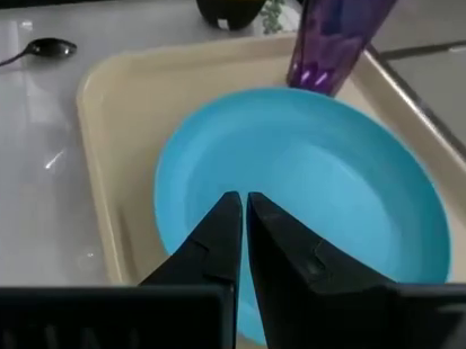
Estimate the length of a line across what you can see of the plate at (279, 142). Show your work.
Physical size ≈ 24.9 cm
Edges: (158, 162), (438, 196)
Size in the image = √((438 − 158)² + (196 − 162)²) = 282 px
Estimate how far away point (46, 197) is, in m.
0.330
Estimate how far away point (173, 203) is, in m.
0.311
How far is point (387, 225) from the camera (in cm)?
33.6
